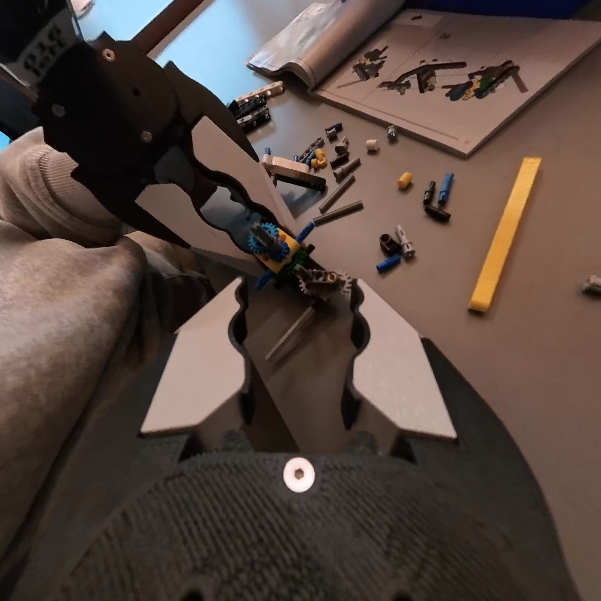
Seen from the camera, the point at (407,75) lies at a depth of 22.3 centimeters.
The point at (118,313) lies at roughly 18.0 centimeters from the camera.
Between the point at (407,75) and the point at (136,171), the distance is 23.9 centimeters.
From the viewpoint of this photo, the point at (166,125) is 14.7 centimeters away.
